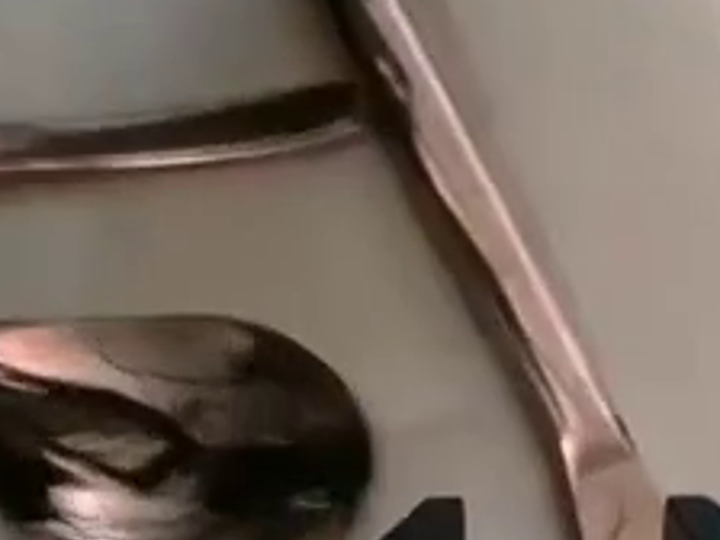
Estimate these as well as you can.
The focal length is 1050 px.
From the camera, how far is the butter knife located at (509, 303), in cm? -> Approx. 16.0 cm.
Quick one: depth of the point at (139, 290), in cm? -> Approx. 15.7 cm.
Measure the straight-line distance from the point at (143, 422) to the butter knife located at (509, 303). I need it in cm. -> Approx. 5.8 cm.
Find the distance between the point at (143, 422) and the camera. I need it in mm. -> Approx. 139 mm.
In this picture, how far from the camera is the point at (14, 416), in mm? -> Approx. 142 mm.
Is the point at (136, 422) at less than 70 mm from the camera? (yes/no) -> No.
